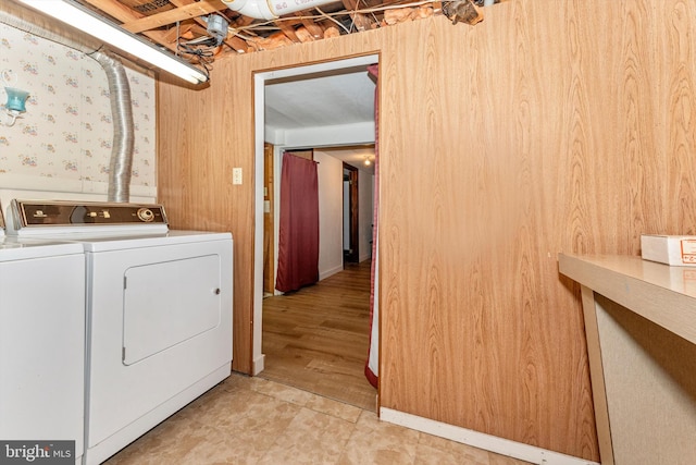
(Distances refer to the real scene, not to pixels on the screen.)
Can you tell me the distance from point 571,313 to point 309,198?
3812 millimetres

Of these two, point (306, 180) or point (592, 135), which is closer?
point (592, 135)

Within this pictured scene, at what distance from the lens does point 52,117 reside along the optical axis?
67.1 inches

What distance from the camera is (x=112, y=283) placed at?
4.06 feet

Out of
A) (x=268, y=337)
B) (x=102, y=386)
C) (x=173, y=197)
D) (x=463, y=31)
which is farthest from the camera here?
(x=268, y=337)

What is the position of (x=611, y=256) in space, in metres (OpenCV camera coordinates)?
(1.07, 0.10, 1.20)

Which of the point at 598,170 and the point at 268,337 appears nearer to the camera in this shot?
the point at 598,170

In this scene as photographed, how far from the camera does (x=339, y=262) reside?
5867 millimetres

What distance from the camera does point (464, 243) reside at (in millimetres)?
1474

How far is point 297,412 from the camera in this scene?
1.68 m

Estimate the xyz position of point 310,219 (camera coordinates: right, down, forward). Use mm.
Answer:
(-592, -206, 4684)

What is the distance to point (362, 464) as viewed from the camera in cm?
133

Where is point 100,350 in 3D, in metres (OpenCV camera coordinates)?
(-1.00, 0.48, 1.20)

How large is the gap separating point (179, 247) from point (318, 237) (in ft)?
11.2

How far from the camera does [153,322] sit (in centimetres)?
140

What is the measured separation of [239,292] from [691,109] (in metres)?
2.44

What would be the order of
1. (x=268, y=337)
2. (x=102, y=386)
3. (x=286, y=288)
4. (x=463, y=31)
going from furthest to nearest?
(x=286, y=288) > (x=268, y=337) > (x=463, y=31) > (x=102, y=386)

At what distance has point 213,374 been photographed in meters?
1.79

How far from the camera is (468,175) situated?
57.4 inches

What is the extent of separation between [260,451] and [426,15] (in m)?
2.30

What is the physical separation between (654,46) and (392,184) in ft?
3.94

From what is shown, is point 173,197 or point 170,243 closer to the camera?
point 170,243

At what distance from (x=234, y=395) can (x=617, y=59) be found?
2.59 m
